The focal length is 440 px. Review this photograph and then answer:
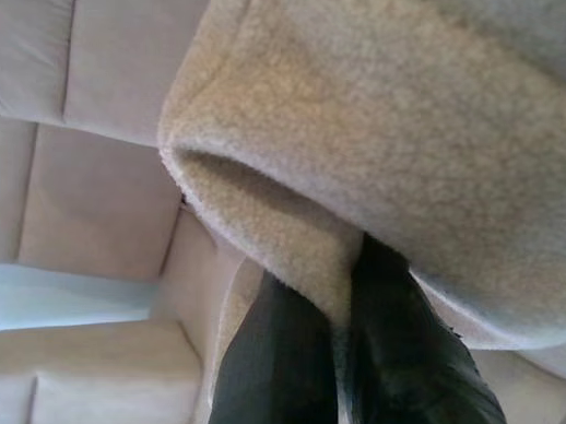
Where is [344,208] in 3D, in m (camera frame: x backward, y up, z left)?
(-0.061, 0.000, -0.008)

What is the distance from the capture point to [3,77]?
731 millimetres

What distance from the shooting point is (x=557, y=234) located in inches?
2.35

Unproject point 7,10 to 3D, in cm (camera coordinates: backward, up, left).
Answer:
(-68.6, 32.2, 44.1)

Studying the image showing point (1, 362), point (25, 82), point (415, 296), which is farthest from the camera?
point (1, 362)

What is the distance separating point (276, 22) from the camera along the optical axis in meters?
0.06

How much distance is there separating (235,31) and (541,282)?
0.189 ft

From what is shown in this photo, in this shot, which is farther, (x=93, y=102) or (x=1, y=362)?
(x=1, y=362)

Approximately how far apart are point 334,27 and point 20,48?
0.83 metres

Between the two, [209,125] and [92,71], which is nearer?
[209,125]

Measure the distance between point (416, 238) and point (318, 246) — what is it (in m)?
0.01

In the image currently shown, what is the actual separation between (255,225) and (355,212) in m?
0.01

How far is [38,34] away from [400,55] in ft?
2.73

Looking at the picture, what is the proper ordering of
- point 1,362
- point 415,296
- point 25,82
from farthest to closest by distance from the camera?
point 1,362, point 25,82, point 415,296

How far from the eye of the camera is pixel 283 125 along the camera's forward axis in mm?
58

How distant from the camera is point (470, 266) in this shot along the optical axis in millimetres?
64

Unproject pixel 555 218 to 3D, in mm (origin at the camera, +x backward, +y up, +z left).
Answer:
(-58, -1, -36)

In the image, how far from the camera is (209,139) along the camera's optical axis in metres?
0.06

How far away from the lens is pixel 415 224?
0.06 meters

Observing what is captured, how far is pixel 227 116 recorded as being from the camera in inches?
2.33

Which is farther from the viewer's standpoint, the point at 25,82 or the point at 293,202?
the point at 25,82

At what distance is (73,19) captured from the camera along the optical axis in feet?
2.38
